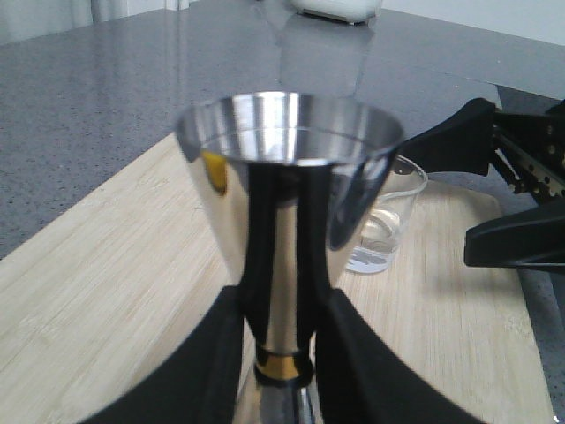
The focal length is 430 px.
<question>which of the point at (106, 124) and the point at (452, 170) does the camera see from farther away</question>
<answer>The point at (106, 124)</answer>
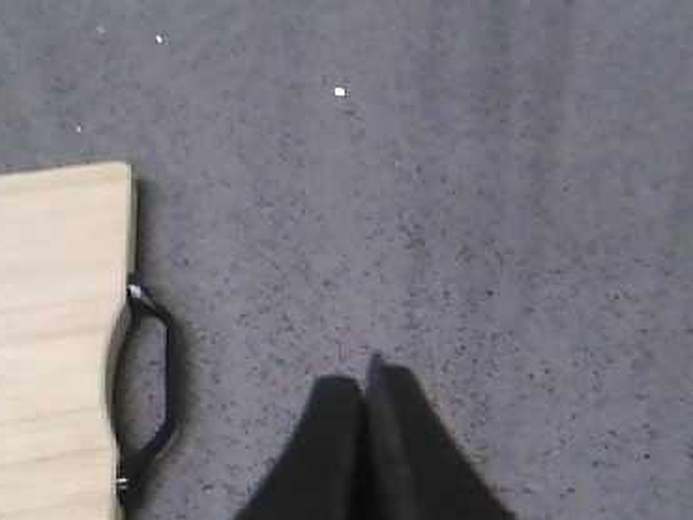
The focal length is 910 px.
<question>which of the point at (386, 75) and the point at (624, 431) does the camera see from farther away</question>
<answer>The point at (386, 75)</answer>
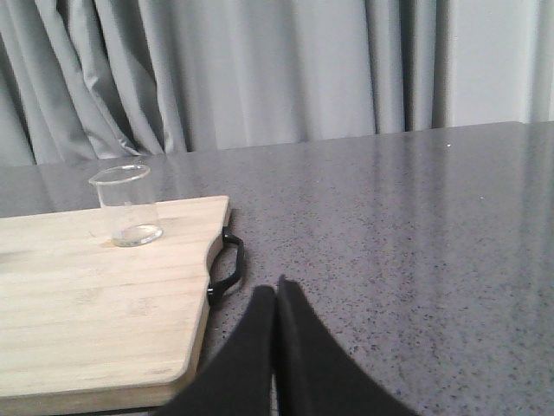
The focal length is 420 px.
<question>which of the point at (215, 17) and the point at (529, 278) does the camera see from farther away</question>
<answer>The point at (215, 17)</answer>
